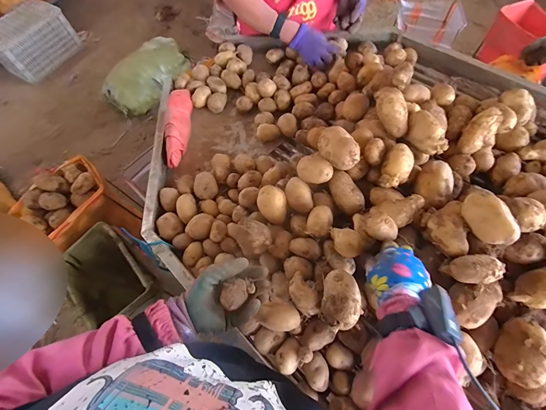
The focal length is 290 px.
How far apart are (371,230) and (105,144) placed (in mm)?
2189

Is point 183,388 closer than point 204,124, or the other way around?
point 183,388

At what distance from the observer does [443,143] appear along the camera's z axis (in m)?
0.631

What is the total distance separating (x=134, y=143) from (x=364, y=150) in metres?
1.815

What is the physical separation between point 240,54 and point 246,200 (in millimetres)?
606

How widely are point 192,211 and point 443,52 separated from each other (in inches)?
35.33

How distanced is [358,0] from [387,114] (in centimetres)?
47.7

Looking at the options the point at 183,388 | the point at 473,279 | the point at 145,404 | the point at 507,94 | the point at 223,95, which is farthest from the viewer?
the point at 223,95

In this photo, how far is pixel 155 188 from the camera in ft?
2.500

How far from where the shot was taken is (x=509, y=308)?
0.523 meters

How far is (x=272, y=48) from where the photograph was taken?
1013mm

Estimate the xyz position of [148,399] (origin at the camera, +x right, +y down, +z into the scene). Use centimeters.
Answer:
(-10.8, 16.8, 25.5)

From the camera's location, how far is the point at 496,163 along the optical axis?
2.366ft

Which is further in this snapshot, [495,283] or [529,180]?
[529,180]

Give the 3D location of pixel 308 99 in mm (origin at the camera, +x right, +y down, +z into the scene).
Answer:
(105, -312, 873)

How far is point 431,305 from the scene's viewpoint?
1.271 feet

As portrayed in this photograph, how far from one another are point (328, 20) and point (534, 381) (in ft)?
3.520

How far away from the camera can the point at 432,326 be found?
0.374 metres

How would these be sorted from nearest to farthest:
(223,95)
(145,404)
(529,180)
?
(145,404) → (529,180) → (223,95)

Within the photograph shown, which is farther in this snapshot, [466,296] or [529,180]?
[529,180]

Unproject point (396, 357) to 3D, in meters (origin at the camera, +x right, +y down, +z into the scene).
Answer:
(0.150, 0.184, 0.357)

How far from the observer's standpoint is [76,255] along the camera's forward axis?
3.164ft

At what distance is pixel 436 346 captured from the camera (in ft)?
1.166
